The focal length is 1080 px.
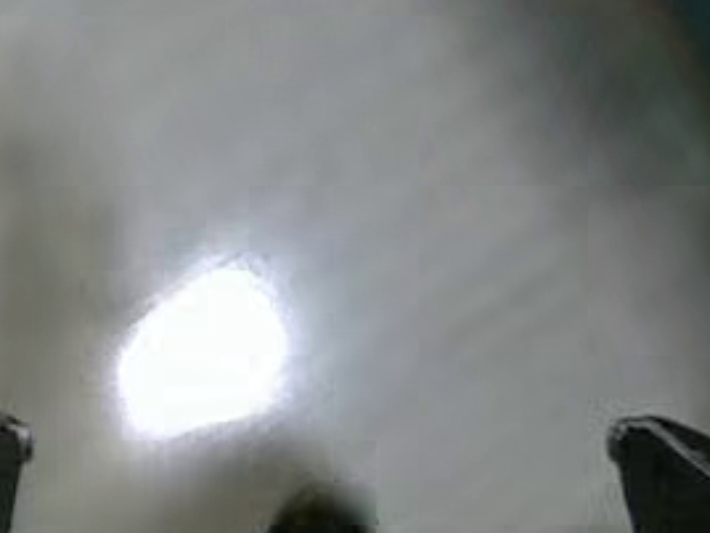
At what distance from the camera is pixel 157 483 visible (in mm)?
533

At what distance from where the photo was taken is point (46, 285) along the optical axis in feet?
1.746

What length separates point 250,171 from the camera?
1.830ft

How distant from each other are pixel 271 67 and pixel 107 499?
0.779ft

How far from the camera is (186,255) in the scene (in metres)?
0.547

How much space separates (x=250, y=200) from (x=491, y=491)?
195mm

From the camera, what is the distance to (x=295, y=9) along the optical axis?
0.572m

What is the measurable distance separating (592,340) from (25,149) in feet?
1.026

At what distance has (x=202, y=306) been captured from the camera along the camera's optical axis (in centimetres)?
54.6

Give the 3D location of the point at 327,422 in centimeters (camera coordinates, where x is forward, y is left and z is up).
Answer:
(55.1, 1.5, -8.0)

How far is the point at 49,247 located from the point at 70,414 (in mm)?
85

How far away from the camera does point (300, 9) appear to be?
1.877 ft

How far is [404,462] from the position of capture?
0.555 metres

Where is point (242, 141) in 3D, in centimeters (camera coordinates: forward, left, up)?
(55.9, 5.9, 6.5)

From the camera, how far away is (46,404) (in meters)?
0.527

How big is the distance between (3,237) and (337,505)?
216mm

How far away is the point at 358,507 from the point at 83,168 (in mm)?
223

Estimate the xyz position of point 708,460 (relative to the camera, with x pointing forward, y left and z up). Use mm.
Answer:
(99, -32, -17)
